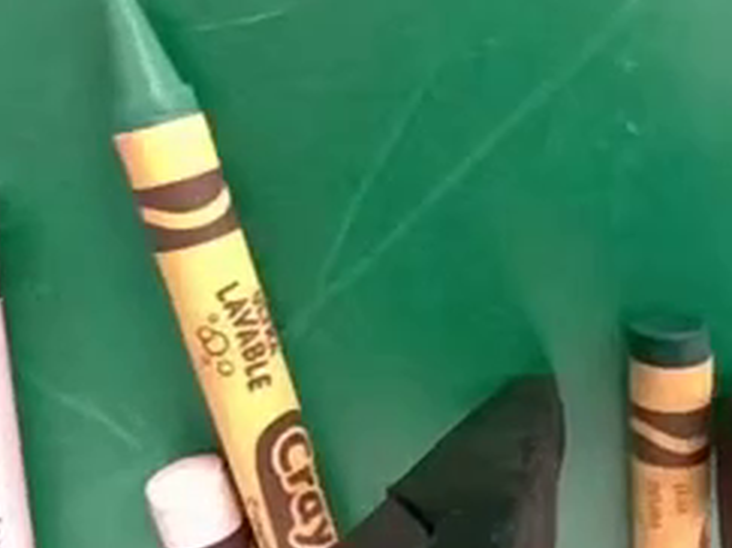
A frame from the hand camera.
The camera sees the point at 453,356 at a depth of 107 mm.
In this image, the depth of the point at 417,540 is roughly 69 mm.
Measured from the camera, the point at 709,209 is 99 mm away.
